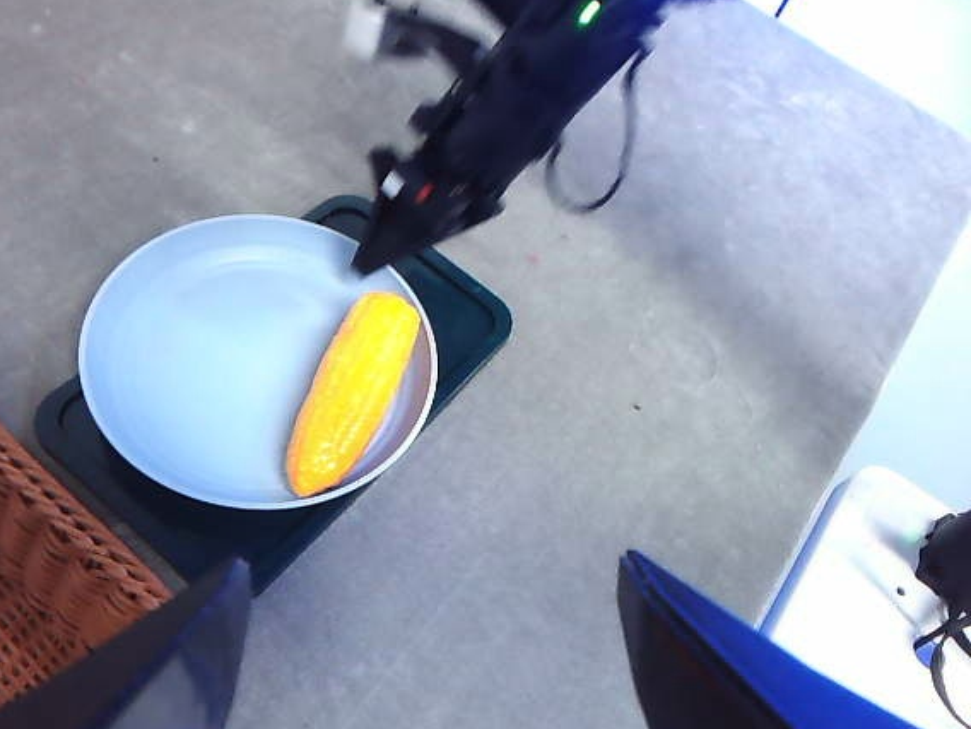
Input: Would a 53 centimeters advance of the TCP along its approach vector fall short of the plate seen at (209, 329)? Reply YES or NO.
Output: NO
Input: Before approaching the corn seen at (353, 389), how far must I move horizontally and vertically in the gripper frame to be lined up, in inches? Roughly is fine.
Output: left: 2 / down: 3
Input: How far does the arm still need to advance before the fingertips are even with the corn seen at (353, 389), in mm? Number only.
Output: 316
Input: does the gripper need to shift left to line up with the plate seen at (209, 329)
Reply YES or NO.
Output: YES
